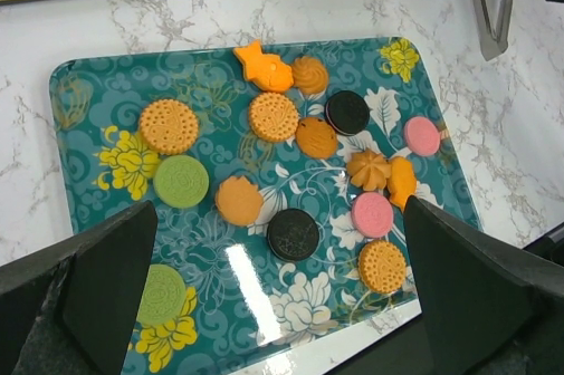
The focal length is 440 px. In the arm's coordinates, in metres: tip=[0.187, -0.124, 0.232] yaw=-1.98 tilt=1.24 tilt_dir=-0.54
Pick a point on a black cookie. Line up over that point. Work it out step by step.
Black cookie: pixel (292, 233)
Going straight down, the gripper lands at: (181, 266)
Error right in the picture ≈ 0.089 m
Error up in the picture ≈ 0.029 m
Picture right, in the arm's axes = (cos(yaw), sin(yaw)) = (cos(-1.98), sin(-1.98)) = (-0.398, -0.917)
Picture up, in the arm's axes = (-sin(yaw), cos(yaw)) = (0.917, -0.398)
Move = error right × picture right + error up × picture up = 0.089 × (-0.398, -0.917) + 0.029 × (0.917, -0.398) = (-0.009, -0.093) m
Goal = tip + move = (0.187, -0.124) + (-0.009, -0.093) = (0.178, -0.217) m
Distance to move = √((-0.009)² + (-0.093)²) = 0.093 m
Lined up to begin with (within 0.02 m)? 0.093 ≥ 0.02, so no
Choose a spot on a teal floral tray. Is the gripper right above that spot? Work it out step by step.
Teal floral tray: pixel (255, 306)
Going straight down, the gripper lands at: (181, 266)
Error right in the picture ≈ 0.062 m
Error up in the picture ≈ -0.030 m
Picture right, in the arm's axes = (cos(yaw), sin(yaw)) = (cos(-1.98), sin(-1.98)) = (-0.398, -0.917)
Picture up, in the arm's axes = (-sin(yaw), cos(yaw)) = (0.917, -0.398)
Move = error right × picture right + error up × picture up = 0.062 × (-0.398, -0.917) + (-0.030) × (0.917, -0.398) = (-0.052, -0.045) m
Goal = tip + move = (0.187, -0.124) + (-0.052, -0.045) = (0.135, -0.169) m
Distance to move = √((-0.052)² + (-0.045)²) = 0.069 m
Lined up (within 0.02 m)? 0.069 ≥ 0.02, so no
